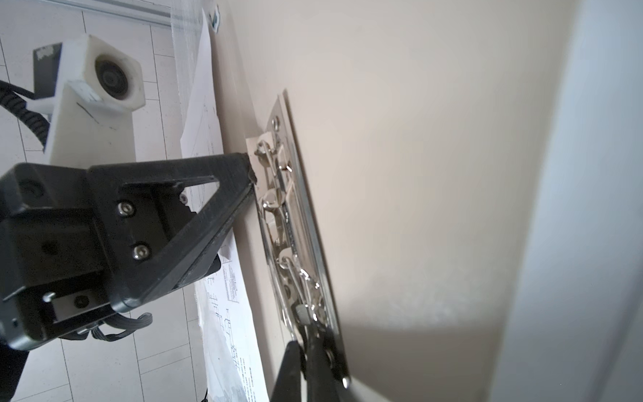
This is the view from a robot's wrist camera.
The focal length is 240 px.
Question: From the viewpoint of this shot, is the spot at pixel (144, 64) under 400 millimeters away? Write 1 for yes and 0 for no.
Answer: 0

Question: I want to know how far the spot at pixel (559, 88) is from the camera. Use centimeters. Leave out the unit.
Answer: 3.4

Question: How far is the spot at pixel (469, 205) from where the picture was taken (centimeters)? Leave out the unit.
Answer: 4.3

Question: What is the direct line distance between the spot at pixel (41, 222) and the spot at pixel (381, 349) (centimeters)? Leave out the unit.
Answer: 15.9

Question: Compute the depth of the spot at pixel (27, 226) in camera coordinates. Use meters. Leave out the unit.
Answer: 0.104

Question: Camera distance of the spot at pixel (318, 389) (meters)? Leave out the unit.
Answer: 0.065

